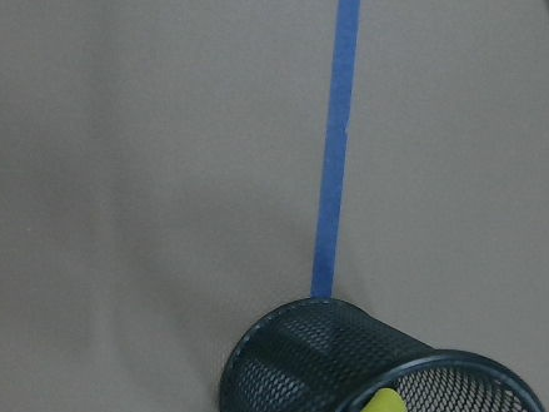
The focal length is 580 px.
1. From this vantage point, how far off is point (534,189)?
0.280 m
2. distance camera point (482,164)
0.270 m
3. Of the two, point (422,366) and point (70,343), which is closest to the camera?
Point (422,366)
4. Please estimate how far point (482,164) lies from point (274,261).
0.109 m
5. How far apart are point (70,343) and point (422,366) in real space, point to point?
0.135 m
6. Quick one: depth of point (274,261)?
0.243 m
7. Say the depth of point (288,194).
0.243 m
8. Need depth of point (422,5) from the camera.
0.257 m
